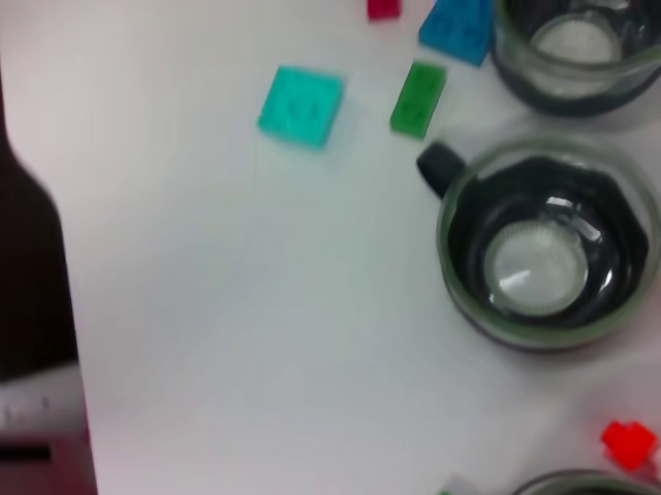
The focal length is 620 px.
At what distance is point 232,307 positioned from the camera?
0.927 feet

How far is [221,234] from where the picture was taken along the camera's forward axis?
0.29 m

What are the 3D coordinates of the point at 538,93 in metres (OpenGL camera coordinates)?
(0.082, 0.064, -0.259)

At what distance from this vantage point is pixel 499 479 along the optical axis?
244mm

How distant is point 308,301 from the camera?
0.28 metres

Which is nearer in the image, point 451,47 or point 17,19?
point 451,47

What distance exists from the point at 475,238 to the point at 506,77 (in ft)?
0.23

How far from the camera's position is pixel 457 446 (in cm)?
25.0

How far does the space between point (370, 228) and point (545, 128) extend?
0.09 m

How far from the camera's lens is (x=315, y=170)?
0.960 ft

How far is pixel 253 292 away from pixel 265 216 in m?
0.04

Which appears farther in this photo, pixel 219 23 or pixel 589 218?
pixel 219 23

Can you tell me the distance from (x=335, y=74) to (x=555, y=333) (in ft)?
0.53

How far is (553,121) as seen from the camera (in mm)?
277

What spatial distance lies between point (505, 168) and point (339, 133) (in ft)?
0.28

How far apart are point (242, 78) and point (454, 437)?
0.20 meters

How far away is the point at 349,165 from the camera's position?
29.0 cm

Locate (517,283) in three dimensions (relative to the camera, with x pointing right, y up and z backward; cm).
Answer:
(7.5, -1.4, -26.2)

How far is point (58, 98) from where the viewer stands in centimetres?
32.9

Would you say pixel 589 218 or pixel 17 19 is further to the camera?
pixel 17 19

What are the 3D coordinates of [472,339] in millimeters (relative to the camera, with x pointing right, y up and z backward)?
(56, -37, -259)
